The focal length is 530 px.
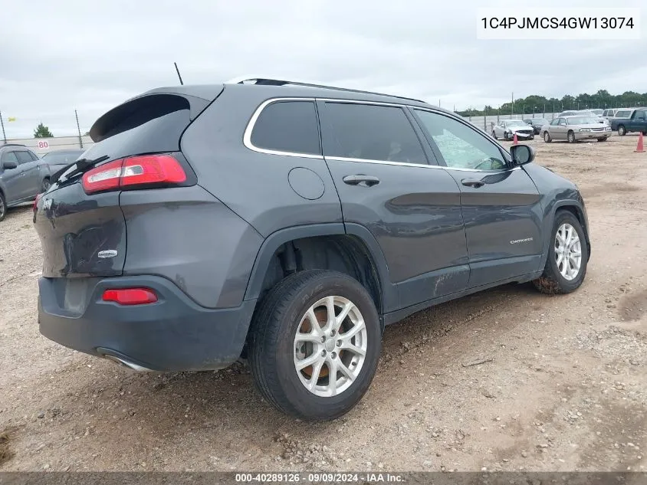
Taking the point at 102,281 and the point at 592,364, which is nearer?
the point at 102,281

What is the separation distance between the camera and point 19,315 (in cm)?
503

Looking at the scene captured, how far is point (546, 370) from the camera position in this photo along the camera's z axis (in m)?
3.29

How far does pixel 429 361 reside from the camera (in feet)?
11.5

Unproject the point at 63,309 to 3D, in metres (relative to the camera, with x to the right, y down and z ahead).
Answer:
(-1.30, 0.34, 2.63)

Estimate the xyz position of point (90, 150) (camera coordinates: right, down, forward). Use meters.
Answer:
(-1.35, -0.53, 3.03)

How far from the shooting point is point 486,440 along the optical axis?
2606 mm

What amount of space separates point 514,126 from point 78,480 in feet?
114

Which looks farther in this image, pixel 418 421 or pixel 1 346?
pixel 1 346

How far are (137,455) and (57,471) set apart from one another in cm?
38

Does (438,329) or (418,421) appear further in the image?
(438,329)

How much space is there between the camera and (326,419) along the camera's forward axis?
8.82ft

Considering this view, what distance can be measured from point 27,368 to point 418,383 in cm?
281

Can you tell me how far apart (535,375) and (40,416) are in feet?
9.84

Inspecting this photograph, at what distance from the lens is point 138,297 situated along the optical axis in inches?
90.9

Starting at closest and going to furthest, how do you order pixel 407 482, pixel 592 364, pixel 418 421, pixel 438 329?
1. pixel 407 482
2. pixel 418 421
3. pixel 592 364
4. pixel 438 329

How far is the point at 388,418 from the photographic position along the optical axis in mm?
2846

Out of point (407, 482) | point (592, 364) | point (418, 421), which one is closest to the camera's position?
point (407, 482)

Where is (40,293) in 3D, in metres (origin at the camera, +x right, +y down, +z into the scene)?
(-1.58, 0.29, 2.94)

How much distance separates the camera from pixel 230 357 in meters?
2.49

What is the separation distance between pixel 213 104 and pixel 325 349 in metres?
1.37

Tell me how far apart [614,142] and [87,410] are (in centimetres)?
2742

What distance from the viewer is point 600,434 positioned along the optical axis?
8.53 feet
